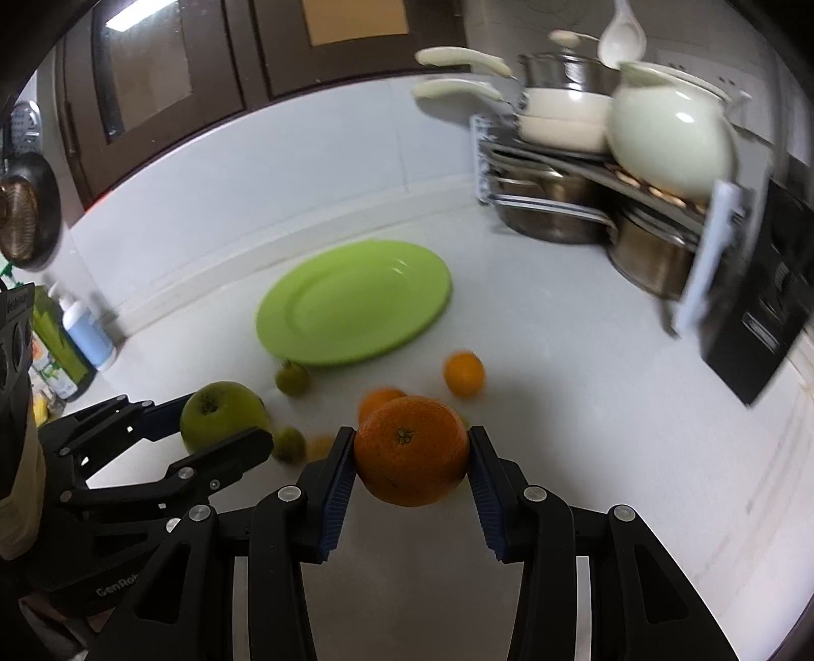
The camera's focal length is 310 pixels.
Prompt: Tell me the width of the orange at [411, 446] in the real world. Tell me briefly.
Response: Best guess: 0.039 m.

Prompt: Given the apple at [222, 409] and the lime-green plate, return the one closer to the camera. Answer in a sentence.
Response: It's the apple.

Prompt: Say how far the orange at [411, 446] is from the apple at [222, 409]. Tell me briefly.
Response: Somewhere around 0.096 m.

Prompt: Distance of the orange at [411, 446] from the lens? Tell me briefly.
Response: About 0.096 m.

